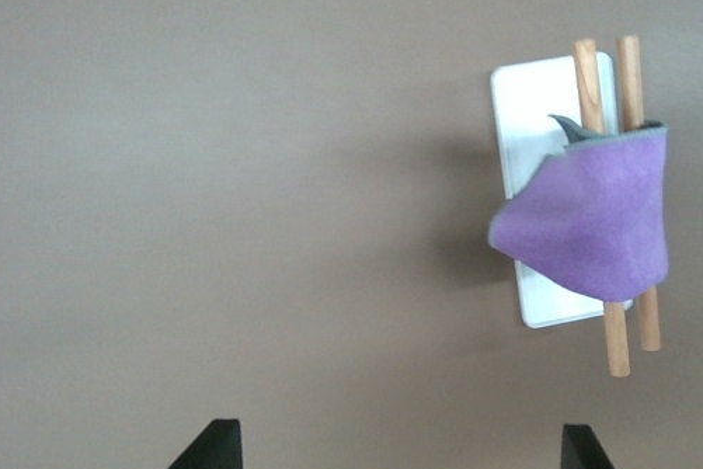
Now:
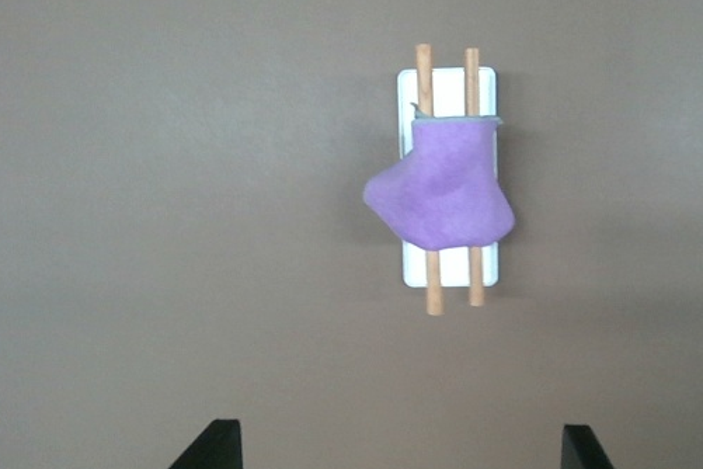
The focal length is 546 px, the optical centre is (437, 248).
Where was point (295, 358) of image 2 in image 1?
[401, 434]
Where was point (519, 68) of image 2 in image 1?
hidden
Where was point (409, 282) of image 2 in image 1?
[530, 323]
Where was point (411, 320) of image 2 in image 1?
[534, 365]
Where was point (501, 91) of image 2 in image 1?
[615, 80]
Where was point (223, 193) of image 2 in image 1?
[283, 253]
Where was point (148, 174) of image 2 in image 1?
[177, 245]
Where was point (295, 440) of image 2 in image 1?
out of view
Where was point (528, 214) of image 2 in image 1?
hidden
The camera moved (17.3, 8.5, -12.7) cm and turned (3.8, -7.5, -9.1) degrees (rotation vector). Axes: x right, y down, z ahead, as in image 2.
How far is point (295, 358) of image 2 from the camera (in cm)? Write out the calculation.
Same point in image 1: (401, 434)
Lens distortion: small
With the camera's turn undone = (401, 434) rotated by (-3.8, 7.5, 9.1) degrees = (440, 472)
Parallax in x = 440 - 295 = 145 px
Pixels from centre = 440 - 437 = 3 px
Depth = (focal length * move right - pixels from centre * move ahead) / parallax = (546 * 17.3 - 3 * (-12.7)) / 145 = (9445.8 - (-38.1)) / 145 = 9483.9 / 145 = 65.4 cm
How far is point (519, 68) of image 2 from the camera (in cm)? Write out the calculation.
Same point in image 1: hidden, so can't triangulate
Depth by eye ~ 59.3 cm
